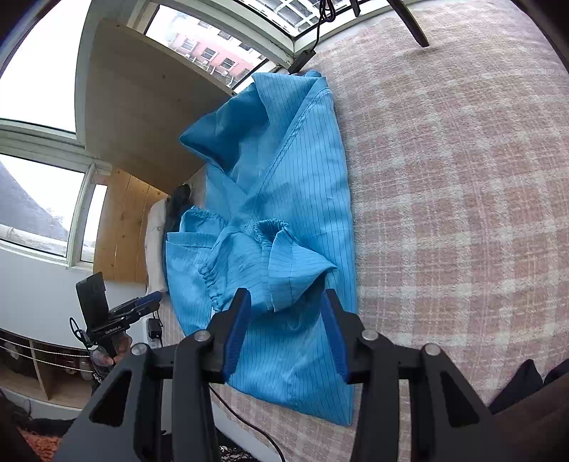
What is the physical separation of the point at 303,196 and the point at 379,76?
7.32 inches

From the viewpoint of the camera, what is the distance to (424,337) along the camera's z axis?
0.441 feet

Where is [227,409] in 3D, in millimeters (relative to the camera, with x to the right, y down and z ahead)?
(-107, 323, 306)

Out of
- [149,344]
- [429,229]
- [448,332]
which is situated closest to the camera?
[448,332]

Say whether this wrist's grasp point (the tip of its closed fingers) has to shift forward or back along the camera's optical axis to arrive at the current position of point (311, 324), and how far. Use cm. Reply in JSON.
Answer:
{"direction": "forward", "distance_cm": 6.6}

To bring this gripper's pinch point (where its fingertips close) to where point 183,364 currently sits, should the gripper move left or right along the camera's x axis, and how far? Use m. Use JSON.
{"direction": "left", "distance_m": 0.036}

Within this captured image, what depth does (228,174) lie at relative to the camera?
38.0 cm

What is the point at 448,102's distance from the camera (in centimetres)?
13.5

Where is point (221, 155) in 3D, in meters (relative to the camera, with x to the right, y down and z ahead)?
(-0.116, -0.149, 0.368)

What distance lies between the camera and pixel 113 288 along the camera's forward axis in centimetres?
60.8

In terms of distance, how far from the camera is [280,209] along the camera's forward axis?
0.749 feet

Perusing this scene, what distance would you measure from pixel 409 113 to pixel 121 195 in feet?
2.900

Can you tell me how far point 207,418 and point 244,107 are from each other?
372mm

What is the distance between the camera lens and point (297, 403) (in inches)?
6.68

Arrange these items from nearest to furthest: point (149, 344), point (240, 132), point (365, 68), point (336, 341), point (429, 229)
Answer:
1. point (336, 341)
2. point (429, 229)
3. point (365, 68)
4. point (240, 132)
5. point (149, 344)

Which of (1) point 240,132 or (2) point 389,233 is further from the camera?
(1) point 240,132

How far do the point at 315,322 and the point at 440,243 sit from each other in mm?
130

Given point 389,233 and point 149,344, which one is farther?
point 149,344

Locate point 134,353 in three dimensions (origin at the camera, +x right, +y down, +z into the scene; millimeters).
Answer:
(-59, 45, 62)

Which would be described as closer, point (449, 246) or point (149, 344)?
point (449, 246)

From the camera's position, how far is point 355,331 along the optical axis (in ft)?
0.267

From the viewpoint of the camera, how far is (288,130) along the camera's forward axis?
234 millimetres

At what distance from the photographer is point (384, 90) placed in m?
0.191

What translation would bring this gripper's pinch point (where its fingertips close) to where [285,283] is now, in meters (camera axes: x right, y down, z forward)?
(-0.001, 0.003, 0.055)

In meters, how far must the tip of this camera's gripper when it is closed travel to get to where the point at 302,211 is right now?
0.103

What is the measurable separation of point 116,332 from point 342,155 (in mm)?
375

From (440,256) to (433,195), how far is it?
1.97 inches
